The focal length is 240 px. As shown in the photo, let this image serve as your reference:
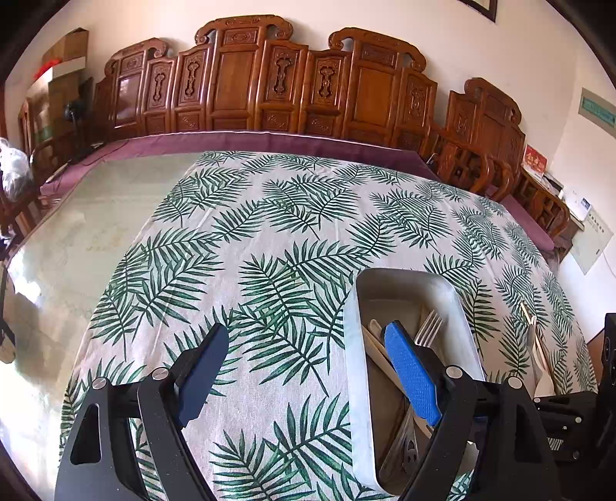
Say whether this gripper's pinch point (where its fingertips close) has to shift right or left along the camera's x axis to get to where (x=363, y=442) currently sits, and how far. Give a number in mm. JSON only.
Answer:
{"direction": "right", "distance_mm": 41}

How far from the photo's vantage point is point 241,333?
0.224 meters

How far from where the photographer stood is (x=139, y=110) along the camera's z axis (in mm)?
906

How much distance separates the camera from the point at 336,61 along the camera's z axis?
0.856 m

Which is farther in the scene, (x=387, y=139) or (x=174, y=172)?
(x=387, y=139)

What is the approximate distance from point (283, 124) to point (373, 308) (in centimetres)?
109.8

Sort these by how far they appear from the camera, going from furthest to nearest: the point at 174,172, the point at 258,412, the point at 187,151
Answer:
1. the point at 187,151
2. the point at 174,172
3. the point at 258,412

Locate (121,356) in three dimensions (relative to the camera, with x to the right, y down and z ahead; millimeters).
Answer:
(-195, 98, 175)

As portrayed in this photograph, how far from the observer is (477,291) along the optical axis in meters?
0.301

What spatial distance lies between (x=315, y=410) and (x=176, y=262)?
238mm

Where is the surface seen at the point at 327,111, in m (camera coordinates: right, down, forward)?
(0.098, -0.750, 1.003)

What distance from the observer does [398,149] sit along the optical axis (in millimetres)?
1080

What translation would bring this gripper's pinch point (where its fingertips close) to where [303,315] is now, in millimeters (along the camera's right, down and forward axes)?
(-5, 22, 118)

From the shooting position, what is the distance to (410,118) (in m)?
1.001

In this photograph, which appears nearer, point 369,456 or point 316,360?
point 369,456

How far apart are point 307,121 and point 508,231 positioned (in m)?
0.999

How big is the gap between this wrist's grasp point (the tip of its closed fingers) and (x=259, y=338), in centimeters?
11.2

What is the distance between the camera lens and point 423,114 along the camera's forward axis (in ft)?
3.220

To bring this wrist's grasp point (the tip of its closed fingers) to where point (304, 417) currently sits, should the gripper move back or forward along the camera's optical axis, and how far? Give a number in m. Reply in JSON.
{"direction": "forward", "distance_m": 0.044}

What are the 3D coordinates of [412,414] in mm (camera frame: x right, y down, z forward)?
(102, 147, 179)

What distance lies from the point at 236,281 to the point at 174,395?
0.204m

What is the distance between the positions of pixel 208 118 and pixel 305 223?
1.075 meters

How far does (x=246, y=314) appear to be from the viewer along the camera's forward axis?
0.240 m

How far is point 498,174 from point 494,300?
726 mm

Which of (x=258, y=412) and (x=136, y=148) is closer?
(x=258, y=412)

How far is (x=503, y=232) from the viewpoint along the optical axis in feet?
1.534

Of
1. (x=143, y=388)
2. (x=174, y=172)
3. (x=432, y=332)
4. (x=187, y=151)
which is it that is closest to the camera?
(x=143, y=388)
